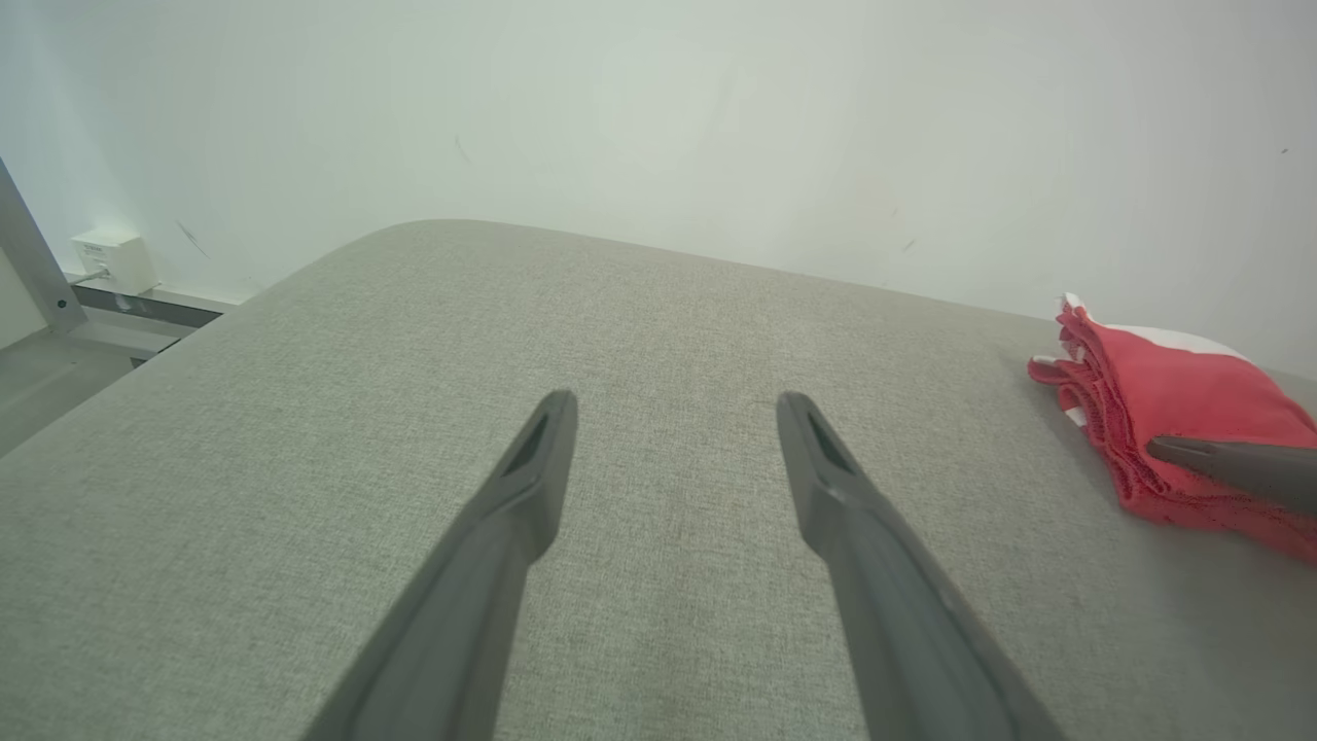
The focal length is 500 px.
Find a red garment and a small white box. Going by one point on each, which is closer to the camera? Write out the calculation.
Red garment: pixel (1149, 382), depth ~ 25.3 cm
Small white box: pixel (111, 250), depth ~ 72.7 cm
Compare the depths: 25.3 < 72.7
Closer to the camera: red garment
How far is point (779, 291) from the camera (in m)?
0.412
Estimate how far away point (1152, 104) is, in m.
0.510
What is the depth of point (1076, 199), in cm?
57.1
